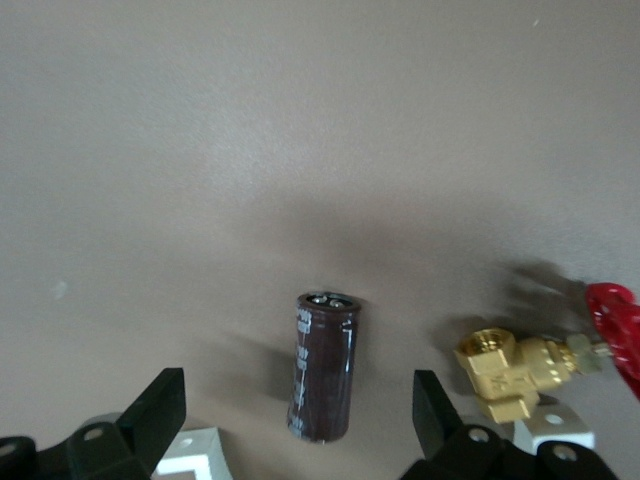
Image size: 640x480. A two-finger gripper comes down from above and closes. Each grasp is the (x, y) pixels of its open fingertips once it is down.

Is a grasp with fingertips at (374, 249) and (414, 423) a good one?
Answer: No

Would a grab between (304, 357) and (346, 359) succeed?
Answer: No

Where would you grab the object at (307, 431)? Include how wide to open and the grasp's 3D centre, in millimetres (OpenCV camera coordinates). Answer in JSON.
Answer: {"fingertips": [[274, 351], [376, 364]], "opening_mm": 50, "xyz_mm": [1, 55, 187]}

